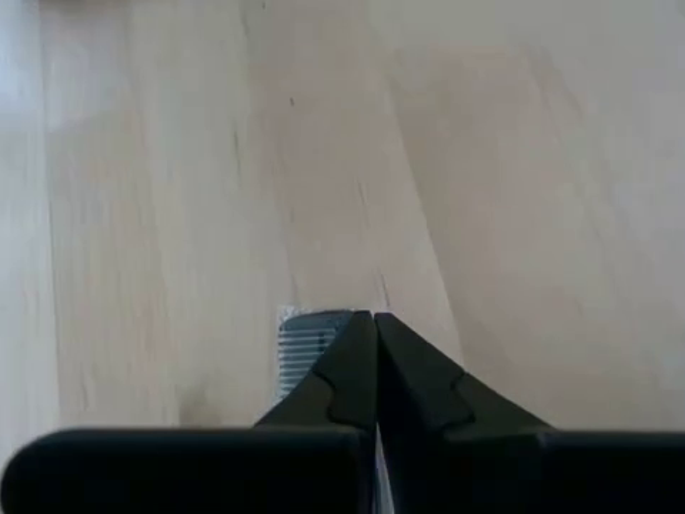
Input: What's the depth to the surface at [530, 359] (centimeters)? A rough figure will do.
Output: It's 13 cm away.
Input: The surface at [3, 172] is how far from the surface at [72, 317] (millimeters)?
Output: About 76 mm.
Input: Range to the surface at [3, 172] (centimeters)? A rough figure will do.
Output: Its depth is about 19 cm.
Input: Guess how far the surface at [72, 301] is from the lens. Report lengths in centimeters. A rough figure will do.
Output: Estimated at 17 cm.
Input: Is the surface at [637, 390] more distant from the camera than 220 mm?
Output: no
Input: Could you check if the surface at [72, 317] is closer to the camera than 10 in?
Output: yes
